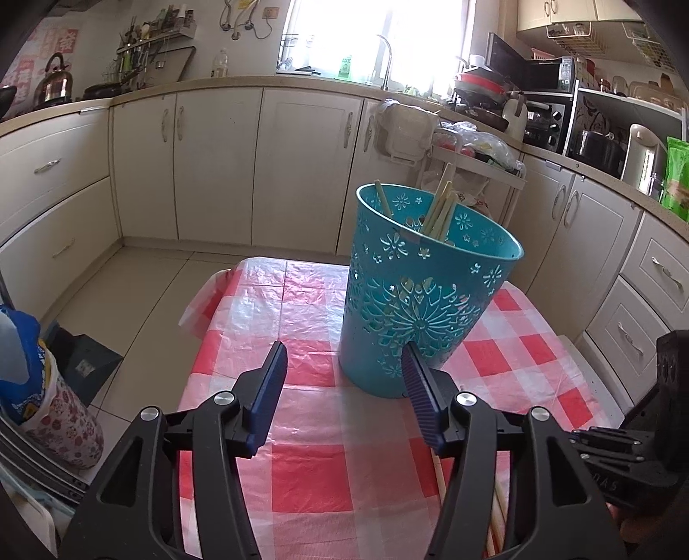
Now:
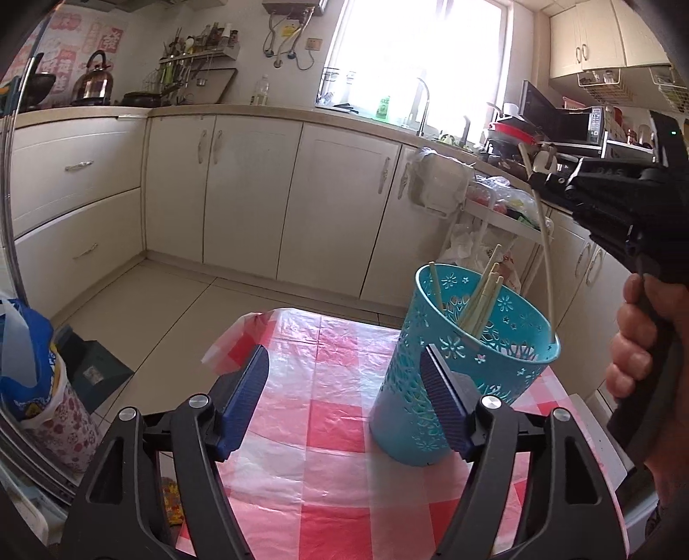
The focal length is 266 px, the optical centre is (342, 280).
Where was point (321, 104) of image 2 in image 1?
[282, 69]
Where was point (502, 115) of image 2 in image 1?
[468, 67]
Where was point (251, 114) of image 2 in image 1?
[212, 87]
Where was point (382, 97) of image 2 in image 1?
[344, 57]
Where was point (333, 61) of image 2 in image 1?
[292, 27]
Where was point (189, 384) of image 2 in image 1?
[178, 359]
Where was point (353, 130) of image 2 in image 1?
[315, 89]
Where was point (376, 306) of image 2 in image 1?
hidden
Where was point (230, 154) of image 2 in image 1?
[194, 128]
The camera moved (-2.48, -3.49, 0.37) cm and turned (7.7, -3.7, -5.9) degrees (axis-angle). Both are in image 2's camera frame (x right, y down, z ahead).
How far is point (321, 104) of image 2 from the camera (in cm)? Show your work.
Match in image 1: (282, 69)
Lens distortion: too large to triangulate
Estimated depth ≈ 127.2 cm
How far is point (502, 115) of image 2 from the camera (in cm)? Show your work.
Match in image 1: (468, 67)
Lens distortion: too large to triangulate
Estimated depth ≈ 108.5 cm
